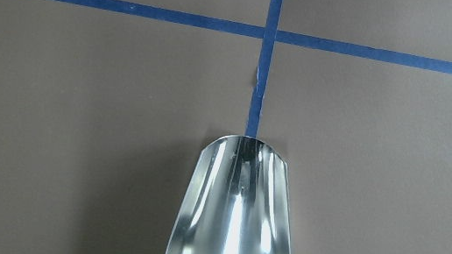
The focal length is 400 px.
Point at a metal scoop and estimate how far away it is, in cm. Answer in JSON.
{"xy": [229, 246], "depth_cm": 31.8}
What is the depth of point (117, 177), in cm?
34.3
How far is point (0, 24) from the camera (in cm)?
33.8
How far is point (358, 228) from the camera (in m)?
0.348
